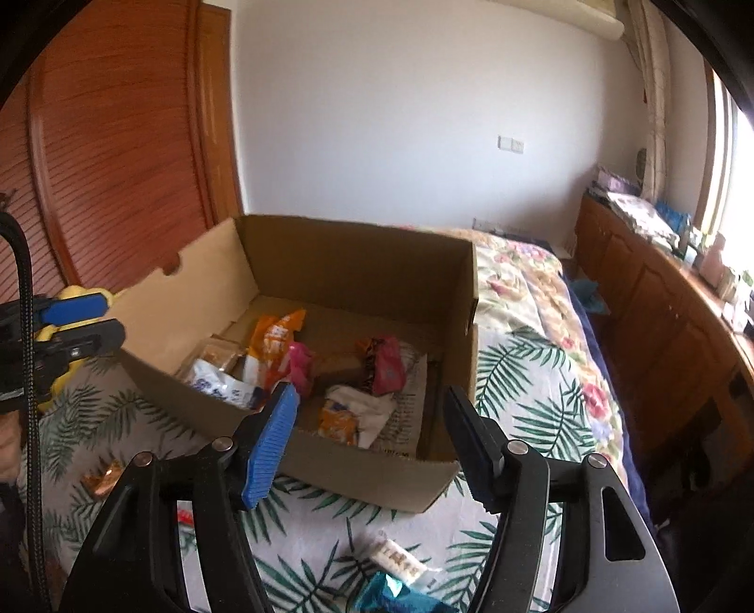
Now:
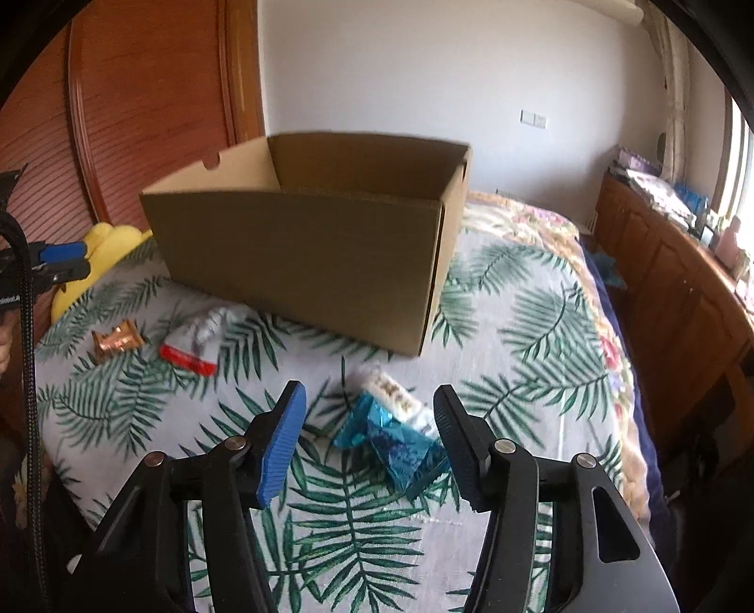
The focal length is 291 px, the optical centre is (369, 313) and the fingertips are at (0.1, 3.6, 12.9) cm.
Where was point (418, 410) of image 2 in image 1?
[423, 571]
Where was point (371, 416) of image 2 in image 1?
[384, 592]
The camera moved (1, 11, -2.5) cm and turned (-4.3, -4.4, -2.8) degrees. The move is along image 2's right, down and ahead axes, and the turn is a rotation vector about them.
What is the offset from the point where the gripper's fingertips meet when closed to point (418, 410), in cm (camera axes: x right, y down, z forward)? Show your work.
Match in image 1: (423, 571)
Lens distortion: too large to triangulate
Depth by eye ≈ 17.5 cm
Right of the camera ≈ 3.1 cm
Down from the camera ≈ 6.1 cm
Offset = (right, down, depth) − fingertips = (3.1, 6.1, 17.5) − (0.1, 3.6, 12.9) = (3.0, 2.5, 4.6) cm
Between the fingers? no
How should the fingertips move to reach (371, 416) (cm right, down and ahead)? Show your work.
Match in image 1: (384, 592)
Lens distortion: too large to triangulate
Depth by eye ≈ 15.8 cm
Right of the camera ≈ 0.1 cm
Down from the camera ≈ 5.8 cm
Offset = (right, down, depth) − fingertips = (0.1, 5.8, 15.8) − (0.1, 3.6, 12.9) = (0.0, 2.2, 2.9) cm
Between the fingers? no
